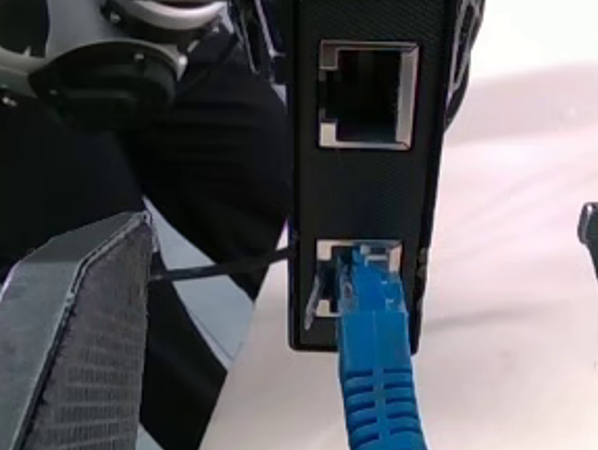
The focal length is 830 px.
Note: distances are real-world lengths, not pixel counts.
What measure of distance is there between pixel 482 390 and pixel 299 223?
198 millimetres

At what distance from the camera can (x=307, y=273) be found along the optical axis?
0.130m

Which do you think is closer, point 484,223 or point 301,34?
point 301,34

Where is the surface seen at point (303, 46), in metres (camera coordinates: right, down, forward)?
(0.001, -0.024, 0.112)

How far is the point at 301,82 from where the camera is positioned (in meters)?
0.114

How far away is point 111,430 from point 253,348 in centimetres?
28.9

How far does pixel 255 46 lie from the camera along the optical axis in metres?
0.141

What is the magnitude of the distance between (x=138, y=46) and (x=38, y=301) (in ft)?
0.968

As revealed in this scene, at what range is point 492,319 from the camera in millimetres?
329

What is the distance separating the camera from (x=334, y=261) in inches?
5.01

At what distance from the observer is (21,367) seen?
68mm

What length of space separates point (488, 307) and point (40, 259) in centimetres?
27.3

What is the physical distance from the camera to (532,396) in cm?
29.0

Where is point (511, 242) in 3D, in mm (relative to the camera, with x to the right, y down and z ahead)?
(93, 8, 362)

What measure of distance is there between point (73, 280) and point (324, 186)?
5.0 centimetres

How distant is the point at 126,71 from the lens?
356mm

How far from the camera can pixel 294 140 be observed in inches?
4.65

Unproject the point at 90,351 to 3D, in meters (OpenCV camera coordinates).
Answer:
(-0.019, 0.012, 0.077)

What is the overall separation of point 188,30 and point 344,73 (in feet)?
0.866
